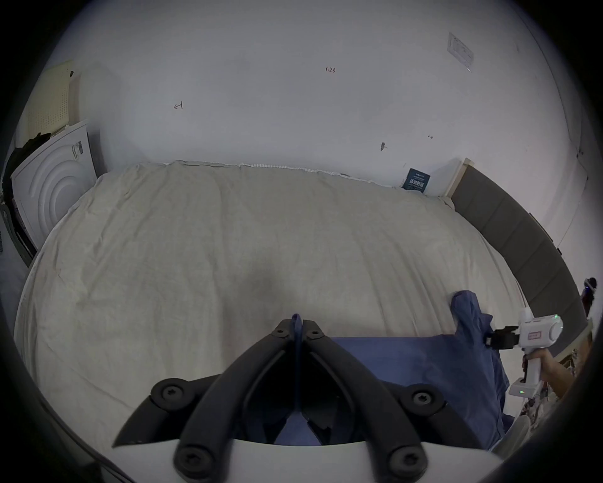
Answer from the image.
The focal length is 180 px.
<question>Distance to the spot at [337, 185] exceeds distance to the spot at [388, 268] by how much?</question>
<answer>0.27 m.</answer>
<question>Distance to the spot at [384, 279] exceeds distance to the spot at [236, 292] by how much?</question>
<answer>0.07 m.</answer>
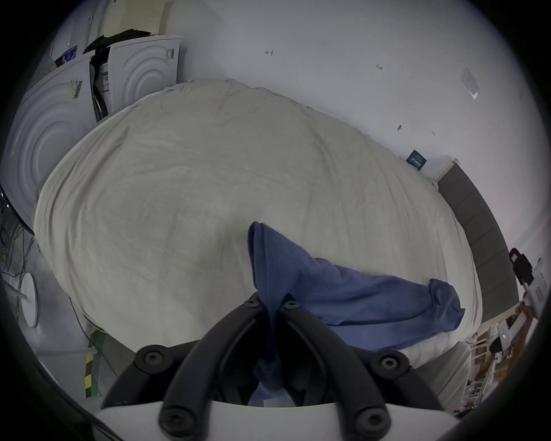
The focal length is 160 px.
<question>Distance to the spot at [265, 166] exceeds distance to the spot at [197, 328] by how much?</question>
<answer>0.18 m.</answer>
